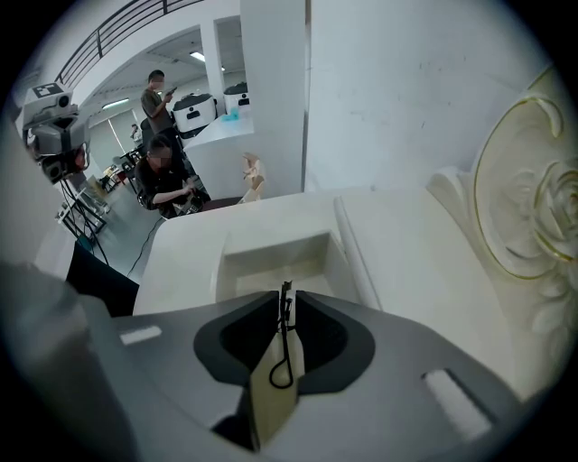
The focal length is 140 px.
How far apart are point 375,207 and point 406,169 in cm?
16.5

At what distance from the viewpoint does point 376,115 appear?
20.8 cm

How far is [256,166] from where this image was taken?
535 mm

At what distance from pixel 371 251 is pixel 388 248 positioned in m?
0.016

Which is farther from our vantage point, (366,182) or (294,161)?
(294,161)

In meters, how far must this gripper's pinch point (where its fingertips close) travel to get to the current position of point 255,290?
0.068

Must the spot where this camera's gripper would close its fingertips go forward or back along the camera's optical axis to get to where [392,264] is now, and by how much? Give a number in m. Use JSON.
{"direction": "back", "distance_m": 0.022}

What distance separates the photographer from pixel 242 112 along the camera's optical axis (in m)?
0.944

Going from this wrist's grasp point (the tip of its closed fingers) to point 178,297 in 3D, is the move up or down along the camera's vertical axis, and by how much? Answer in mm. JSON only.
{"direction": "down", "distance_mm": 50}

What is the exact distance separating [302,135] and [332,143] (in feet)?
0.957

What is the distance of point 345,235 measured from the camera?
0.343 ft

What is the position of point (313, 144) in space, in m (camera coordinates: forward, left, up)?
(0.573, -0.111, 0.389)

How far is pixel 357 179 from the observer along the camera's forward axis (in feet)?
1.101

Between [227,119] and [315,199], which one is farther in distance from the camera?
[227,119]

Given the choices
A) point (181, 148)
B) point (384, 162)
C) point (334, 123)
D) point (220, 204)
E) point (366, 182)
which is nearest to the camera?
point (384, 162)

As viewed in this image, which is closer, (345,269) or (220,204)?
(345,269)

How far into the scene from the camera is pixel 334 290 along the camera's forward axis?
15.2 centimetres

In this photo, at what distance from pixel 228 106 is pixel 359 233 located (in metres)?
2.193

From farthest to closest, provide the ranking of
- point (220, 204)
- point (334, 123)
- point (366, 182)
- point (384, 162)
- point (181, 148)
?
point (181, 148) → point (220, 204) → point (334, 123) → point (366, 182) → point (384, 162)

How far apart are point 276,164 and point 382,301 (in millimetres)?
787

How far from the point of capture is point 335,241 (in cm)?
13.7

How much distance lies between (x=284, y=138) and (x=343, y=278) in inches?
28.14

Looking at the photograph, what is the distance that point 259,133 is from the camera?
58.7 centimetres

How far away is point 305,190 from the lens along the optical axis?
86.6 centimetres

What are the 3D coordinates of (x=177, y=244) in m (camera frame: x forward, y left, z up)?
(0.208, 0.206, -0.029)

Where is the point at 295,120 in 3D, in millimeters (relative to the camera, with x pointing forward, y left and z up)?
(559, -28, 522)

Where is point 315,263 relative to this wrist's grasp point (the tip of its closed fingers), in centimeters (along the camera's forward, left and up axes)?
(6.3, -4.0, 0.7)
